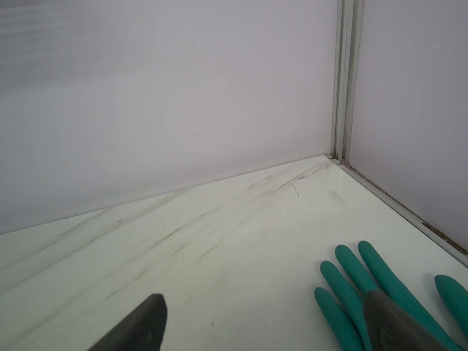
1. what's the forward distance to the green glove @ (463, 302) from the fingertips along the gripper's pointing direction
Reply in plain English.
About 5.1 centimetres.
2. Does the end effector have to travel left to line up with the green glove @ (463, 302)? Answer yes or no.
No
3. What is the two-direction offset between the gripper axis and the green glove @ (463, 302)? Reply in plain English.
You'd move 16.2 centimetres right and 7.0 centimetres down.
